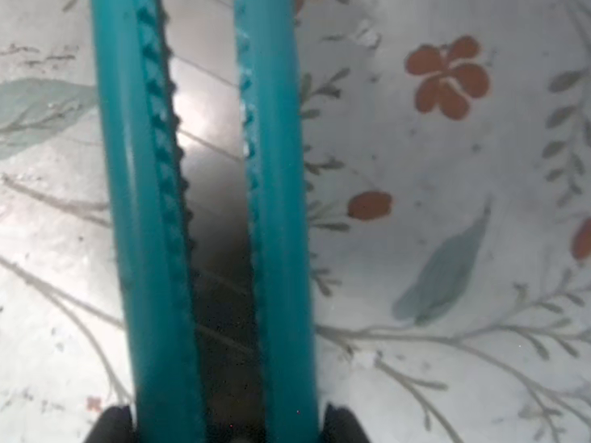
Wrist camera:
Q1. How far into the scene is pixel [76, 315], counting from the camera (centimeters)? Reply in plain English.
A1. That's 11.8 cm.

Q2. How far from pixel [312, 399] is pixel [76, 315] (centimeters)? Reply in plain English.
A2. 6.0 cm

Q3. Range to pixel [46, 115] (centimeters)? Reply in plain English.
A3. Approximately 10.1 cm.

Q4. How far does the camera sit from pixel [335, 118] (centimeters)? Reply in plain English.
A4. Depth: 11.1 cm.

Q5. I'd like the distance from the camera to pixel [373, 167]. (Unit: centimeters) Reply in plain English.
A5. It's roughly 11.6 cm from the lens.

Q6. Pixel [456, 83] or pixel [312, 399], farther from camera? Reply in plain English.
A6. My answer is pixel [456, 83].

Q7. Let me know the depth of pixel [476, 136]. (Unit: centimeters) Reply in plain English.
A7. It's roughly 11.7 cm from the lens.

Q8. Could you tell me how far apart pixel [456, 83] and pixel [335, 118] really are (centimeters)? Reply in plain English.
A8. Looks like 2.5 cm.

